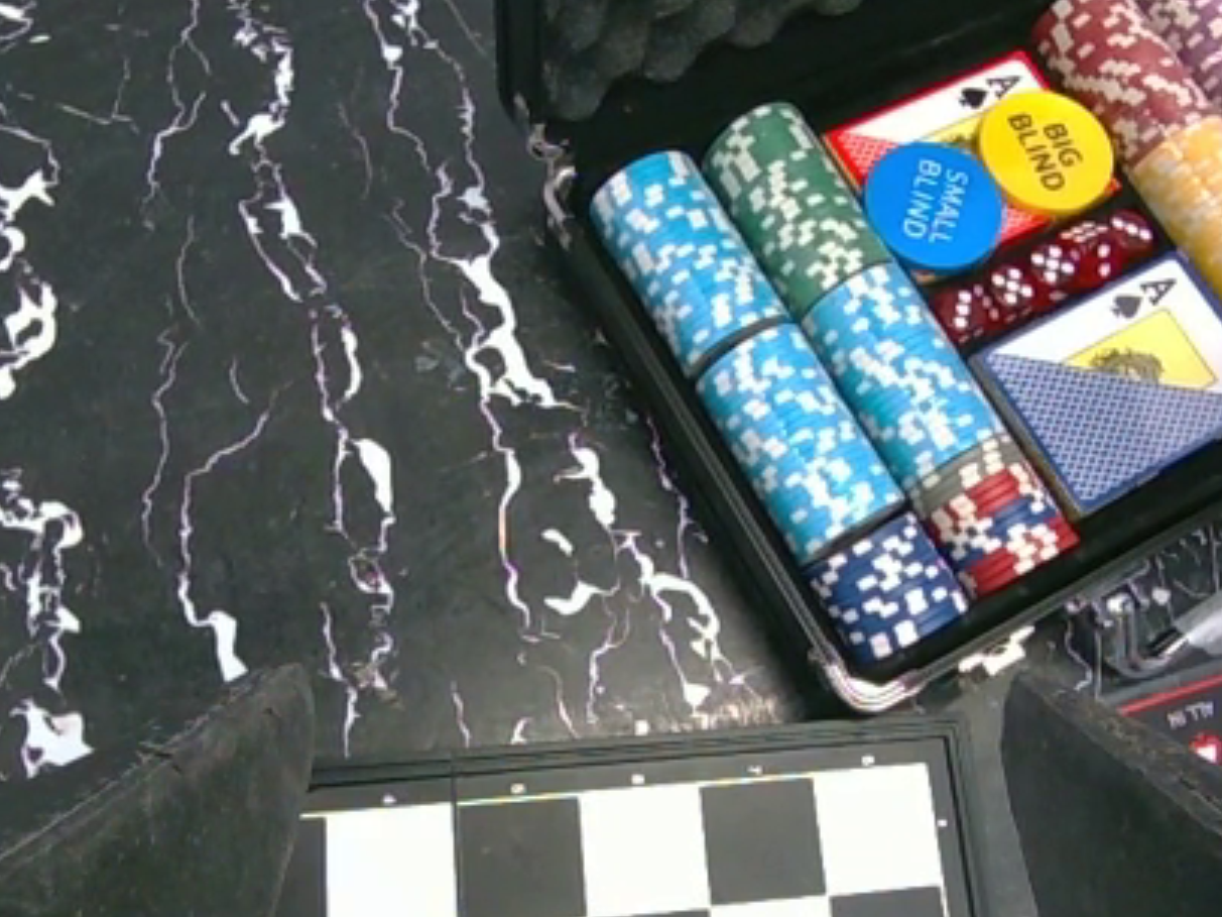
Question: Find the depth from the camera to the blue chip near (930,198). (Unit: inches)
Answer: I'd estimate 16 in.

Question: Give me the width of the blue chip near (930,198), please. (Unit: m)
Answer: About 0.05 m.

